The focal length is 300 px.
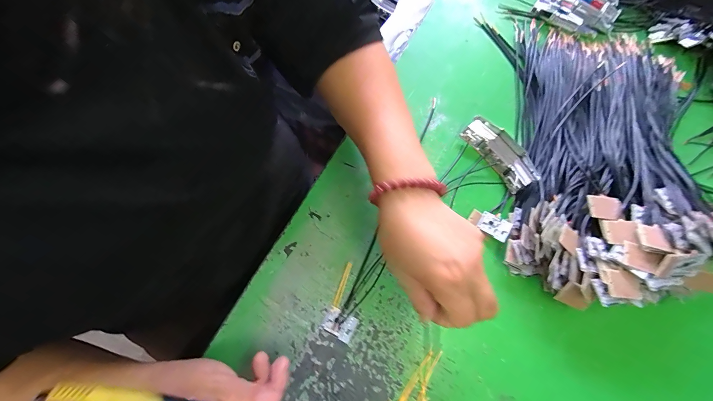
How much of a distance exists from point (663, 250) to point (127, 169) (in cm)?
53.7

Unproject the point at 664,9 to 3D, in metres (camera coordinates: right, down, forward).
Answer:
(0.453, -0.281, 0.449)

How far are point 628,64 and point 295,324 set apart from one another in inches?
21.43

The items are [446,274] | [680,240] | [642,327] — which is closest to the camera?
[446,274]

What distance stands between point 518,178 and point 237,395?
1.129 feet

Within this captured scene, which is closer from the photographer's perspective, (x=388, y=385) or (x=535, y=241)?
(x=388, y=385)

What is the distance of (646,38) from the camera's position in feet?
1.48

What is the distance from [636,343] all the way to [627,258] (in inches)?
3.92

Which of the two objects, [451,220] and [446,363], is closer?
[451,220]

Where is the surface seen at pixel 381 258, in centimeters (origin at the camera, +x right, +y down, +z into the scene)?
(2.7, 6.3, 33.0)

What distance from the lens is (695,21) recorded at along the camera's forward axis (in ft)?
1.41

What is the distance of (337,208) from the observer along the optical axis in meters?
0.35

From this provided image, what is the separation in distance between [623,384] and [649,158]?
9.71 inches

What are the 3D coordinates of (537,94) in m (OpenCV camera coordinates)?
(0.243, -0.142, 0.408)

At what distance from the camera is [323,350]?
301mm

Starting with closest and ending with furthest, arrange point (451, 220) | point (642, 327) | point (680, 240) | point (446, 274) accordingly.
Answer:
point (446, 274)
point (451, 220)
point (680, 240)
point (642, 327)

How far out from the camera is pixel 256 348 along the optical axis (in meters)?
0.30

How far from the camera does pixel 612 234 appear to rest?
12.01 inches

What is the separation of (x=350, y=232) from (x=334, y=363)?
13.2 centimetres

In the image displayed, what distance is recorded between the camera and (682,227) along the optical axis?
284mm

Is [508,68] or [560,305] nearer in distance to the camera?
[560,305]

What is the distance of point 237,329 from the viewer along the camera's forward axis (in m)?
0.30

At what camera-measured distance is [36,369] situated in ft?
0.80
